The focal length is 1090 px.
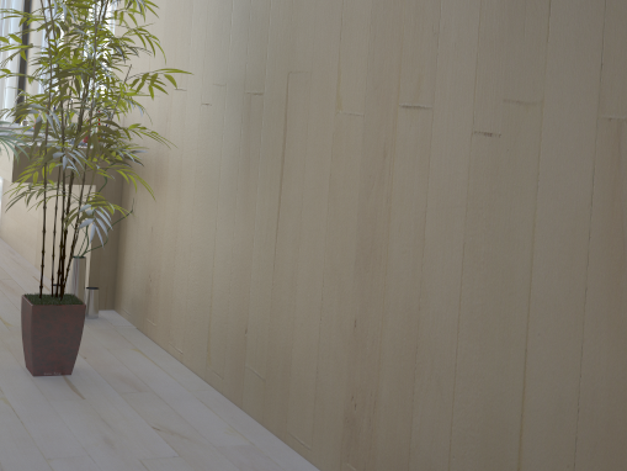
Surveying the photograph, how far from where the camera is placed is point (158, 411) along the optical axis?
378 centimetres

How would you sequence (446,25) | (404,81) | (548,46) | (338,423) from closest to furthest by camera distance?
(548,46) < (446,25) < (404,81) < (338,423)

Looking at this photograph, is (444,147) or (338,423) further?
(338,423)

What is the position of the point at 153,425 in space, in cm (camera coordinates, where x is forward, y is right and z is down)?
(362, -52, 61)

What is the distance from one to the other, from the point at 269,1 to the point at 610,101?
5.89 ft

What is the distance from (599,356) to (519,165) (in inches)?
18.4

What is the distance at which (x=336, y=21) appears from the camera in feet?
10.7

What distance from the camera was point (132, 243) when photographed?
5.11 metres

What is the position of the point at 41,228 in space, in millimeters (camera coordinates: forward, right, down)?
(6251, -1554, -39)

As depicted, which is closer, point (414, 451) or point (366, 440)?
point (414, 451)

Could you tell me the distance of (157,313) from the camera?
4754 millimetres

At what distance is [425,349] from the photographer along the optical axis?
2.82 meters

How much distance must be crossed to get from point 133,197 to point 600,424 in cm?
320

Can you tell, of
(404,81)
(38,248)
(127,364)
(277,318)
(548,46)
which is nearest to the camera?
(548,46)

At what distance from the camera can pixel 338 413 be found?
3.24m

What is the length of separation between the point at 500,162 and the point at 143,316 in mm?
2725

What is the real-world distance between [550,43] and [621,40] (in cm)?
22

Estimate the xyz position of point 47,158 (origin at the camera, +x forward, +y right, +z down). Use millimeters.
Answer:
(3774, -925, -266)

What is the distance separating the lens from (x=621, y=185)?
217 centimetres

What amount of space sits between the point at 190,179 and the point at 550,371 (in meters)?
2.33

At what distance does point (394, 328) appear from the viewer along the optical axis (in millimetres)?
2955

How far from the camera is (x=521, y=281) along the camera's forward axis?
8.08ft

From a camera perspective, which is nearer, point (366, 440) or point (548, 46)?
point (548, 46)
